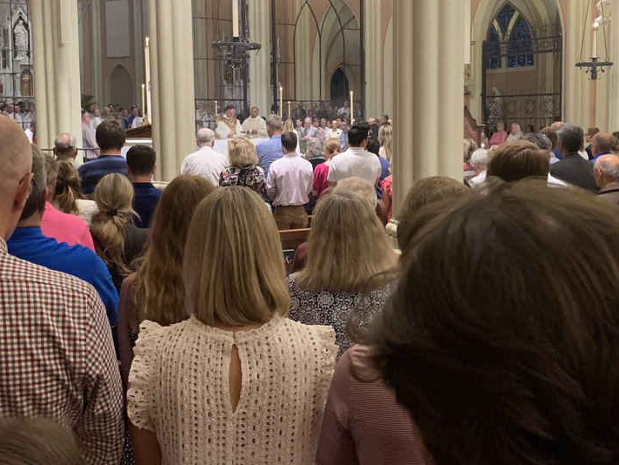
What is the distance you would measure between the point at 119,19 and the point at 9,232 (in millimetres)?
27608

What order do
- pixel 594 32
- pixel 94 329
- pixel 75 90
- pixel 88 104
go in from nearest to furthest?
pixel 94 329 < pixel 75 90 < pixel 594 32 < pixel 88 104

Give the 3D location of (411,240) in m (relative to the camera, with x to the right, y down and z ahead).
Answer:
(0.11, 0.01, 0.90)

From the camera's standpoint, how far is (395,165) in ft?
16.3

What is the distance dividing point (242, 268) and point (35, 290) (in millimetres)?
468

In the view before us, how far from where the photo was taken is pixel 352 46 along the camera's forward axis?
86.8ft

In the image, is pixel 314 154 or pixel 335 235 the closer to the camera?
pixel 335 235

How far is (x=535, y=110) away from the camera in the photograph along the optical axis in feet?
66.7

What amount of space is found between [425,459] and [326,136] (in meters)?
14.5

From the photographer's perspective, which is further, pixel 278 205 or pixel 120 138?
pixel 278 205

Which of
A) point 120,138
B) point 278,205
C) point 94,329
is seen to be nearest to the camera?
point 94,329

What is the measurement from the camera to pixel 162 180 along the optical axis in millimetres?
8092

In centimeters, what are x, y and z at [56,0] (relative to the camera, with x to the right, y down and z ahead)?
(-279, -256, 888)

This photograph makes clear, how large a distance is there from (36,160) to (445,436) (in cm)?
225

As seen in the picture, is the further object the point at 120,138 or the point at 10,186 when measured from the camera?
the point at 120,138

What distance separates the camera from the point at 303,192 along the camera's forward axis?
748cm

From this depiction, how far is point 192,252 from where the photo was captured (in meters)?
2.03

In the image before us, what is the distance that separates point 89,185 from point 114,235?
2322 mm

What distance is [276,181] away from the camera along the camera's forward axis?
7.39 meters

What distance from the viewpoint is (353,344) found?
90.4 inches

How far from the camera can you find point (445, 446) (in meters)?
0.77

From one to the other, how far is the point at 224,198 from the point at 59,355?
0.54m

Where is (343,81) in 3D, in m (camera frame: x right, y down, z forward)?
(1.19, -5.23, 27.54)
